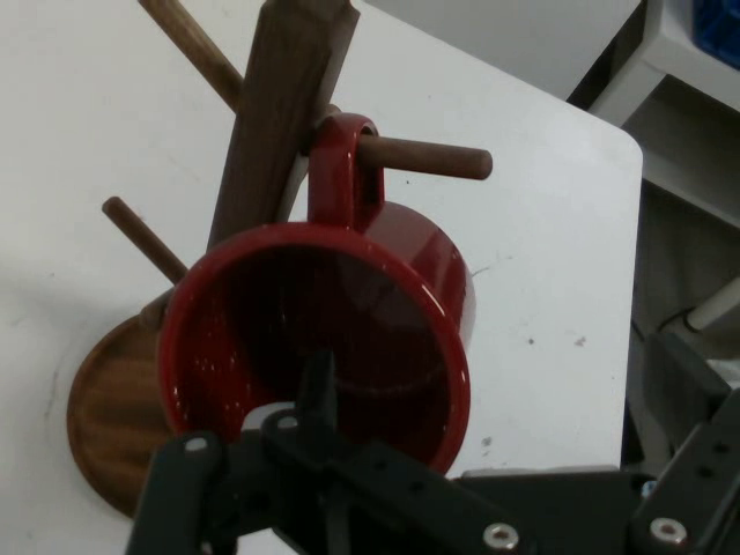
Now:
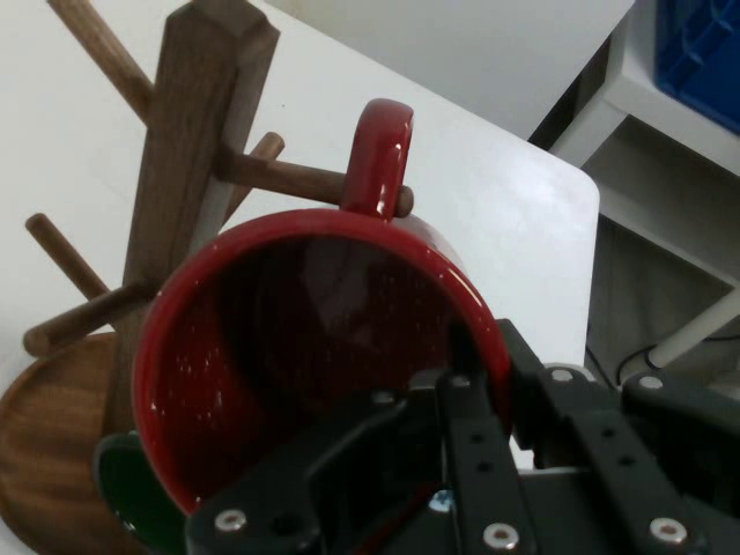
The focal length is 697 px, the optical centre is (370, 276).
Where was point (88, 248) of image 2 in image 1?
[150, 225]
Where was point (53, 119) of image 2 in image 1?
[108, 100]
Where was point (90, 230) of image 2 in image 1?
[151, 208]
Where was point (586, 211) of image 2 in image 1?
[630, 172]
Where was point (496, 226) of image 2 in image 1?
[540, 192]
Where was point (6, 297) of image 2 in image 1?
[77, 274]
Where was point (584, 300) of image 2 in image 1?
[630, 263]
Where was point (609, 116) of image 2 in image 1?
[648, 75]
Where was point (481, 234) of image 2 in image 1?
[526, 200]
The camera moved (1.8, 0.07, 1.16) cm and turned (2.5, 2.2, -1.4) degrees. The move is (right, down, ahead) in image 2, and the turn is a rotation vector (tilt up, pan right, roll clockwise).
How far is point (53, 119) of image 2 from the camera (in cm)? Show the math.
Same point in image 1: (108, 100)
Lens distortion: small
Without the rotation = (108, 100) rotated by (-2.5, -2.2, 1.4) degrees = (84, 123)
Disparity in x = 84 - 53 = 31 px
Pixels from centre = 84 - 370 = -286 px
Depth = (focal length * move right - pixels from centre * move ahead) / disparity = (697 * 1.8 - (-286) * 1.16) / 31 = (1254.6 - (-331.76)) / 31 = 1586.36 / 31 = 51.2 cm
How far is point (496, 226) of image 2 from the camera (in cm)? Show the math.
Same point in image 1: (540, 192)
Lens distortion: small
Without the rotation = (540, 192) rotated by (-2.5, -2.2, 1.4) degrees = (513, 227)
Disparity in x = 513 - 496 = 17 px
Pixels from centre = 513 - 370 = 143 px
Depth = (focal length * move right - pixels from centre * move ahead) / disparity = (697 * 1.8 - 143 * 1.16) / 17 = (1254.6 - 165.88) / 17 = 1088.72 / 17 = 64.0 cm
